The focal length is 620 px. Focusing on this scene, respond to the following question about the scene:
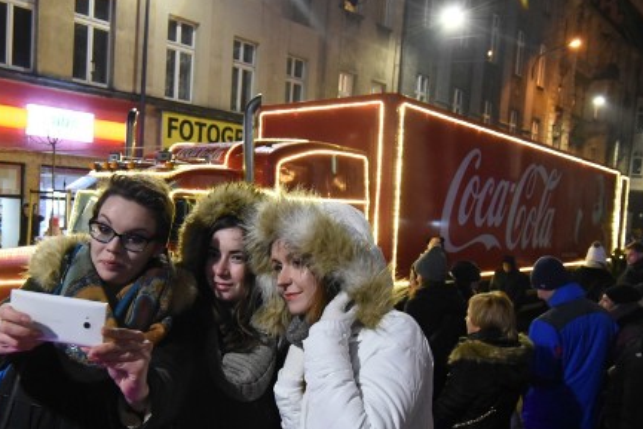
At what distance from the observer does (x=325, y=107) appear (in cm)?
883

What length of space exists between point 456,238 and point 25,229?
8938 mm

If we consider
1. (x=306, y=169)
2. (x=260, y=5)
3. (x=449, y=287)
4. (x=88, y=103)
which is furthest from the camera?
(x=260, y=5)

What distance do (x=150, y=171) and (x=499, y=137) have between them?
21.9ft

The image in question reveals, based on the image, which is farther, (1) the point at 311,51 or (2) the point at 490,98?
(2) the point at 490,98

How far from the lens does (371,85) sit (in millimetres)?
23004

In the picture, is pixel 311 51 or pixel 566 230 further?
pixel 311 51

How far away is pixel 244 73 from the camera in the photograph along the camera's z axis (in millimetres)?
18261

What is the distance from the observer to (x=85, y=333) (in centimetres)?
145

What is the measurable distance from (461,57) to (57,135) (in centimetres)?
1934

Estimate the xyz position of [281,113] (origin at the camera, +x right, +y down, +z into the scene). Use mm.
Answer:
(-632, -1511, 9470)

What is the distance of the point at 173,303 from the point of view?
6.56ft

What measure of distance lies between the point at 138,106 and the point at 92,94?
1197 millimetres

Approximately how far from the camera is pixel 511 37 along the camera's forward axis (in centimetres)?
3120

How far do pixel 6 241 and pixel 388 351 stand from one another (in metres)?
12.6

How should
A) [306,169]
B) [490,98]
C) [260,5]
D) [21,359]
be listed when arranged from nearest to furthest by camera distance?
1. [21,359]
2. [306,169]
3. [260,5]
4. [490,98]

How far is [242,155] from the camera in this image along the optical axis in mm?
7005

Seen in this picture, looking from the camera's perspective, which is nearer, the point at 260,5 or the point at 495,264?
the point at 495,264

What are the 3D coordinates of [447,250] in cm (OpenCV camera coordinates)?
(186, 55, 957)

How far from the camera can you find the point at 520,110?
32520 mm

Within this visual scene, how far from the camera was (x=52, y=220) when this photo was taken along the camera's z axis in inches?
340

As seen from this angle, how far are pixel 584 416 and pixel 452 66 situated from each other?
961 inches

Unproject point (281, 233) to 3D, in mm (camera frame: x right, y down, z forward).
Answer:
(-149, 72, 2228)
